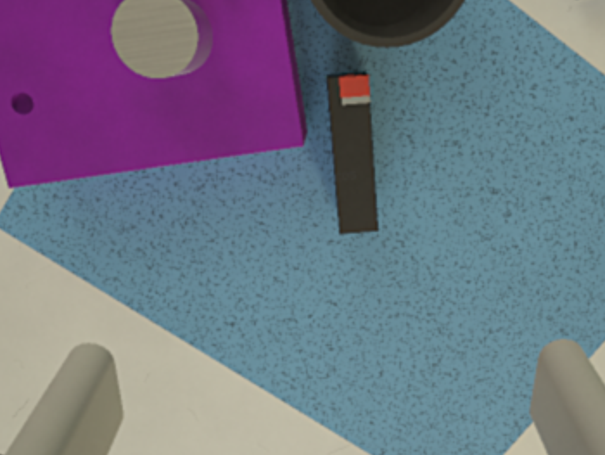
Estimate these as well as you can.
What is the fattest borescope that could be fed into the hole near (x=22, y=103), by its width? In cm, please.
1.2
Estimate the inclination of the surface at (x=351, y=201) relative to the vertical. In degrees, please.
90
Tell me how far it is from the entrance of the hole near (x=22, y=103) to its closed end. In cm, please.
0.5
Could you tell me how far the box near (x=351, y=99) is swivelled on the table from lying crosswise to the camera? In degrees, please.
85
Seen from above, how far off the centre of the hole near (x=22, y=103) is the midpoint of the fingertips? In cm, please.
17.0
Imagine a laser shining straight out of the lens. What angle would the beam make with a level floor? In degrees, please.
72
